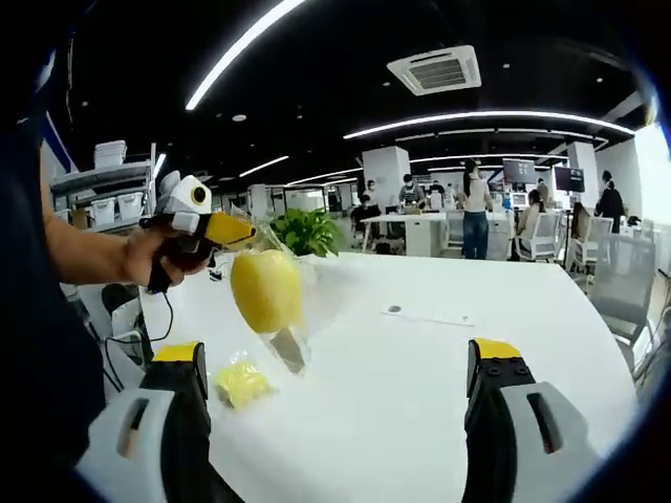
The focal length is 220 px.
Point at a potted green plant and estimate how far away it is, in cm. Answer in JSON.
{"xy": [308, 233], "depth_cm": 85.8}
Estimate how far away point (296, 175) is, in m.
5.61
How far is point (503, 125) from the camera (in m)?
3.17
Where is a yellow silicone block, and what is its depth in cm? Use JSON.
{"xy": [241, 381], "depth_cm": 32.0}
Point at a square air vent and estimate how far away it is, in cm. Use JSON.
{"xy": [432, 75], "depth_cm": 167.9}
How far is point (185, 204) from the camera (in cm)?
23.6
